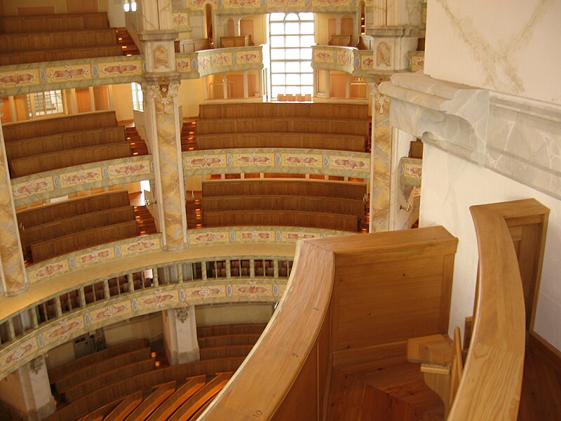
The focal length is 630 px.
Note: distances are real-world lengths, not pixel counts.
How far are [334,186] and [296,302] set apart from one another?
19277mm

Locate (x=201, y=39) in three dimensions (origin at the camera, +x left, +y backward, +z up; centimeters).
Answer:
(305, -2441, 660)

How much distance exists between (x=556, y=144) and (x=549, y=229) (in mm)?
688

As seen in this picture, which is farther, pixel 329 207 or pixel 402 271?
pixel 329 207

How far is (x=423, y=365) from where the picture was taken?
4066 millimetres

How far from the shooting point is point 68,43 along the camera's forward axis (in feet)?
66.1

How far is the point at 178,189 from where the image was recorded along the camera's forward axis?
20.8m

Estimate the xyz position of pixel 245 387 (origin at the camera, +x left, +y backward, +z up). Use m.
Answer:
(0.15, -2.79, -0.78)

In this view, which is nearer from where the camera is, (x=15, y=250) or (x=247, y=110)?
(x=15, y=250)

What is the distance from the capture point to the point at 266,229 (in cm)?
2155

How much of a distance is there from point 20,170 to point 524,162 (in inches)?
699

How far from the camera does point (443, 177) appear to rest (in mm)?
4730

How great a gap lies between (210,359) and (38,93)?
37.5 ft

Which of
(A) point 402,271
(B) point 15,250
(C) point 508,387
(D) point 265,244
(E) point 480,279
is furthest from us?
(D) point 265,244

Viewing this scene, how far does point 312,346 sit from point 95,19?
20758 millimetres

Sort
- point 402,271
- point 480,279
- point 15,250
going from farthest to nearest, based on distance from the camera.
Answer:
point 15,250 → point 402,271 → point 480,279

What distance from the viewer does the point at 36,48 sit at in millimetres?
19672

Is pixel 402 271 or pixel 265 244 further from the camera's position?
pixel 265 244

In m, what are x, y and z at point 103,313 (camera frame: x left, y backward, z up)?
(5.62, -20.03, -3.28)

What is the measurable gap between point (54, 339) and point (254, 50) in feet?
39.8

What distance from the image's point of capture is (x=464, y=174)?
4.39 metres

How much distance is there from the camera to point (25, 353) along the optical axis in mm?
18078

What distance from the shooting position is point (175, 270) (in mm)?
21172
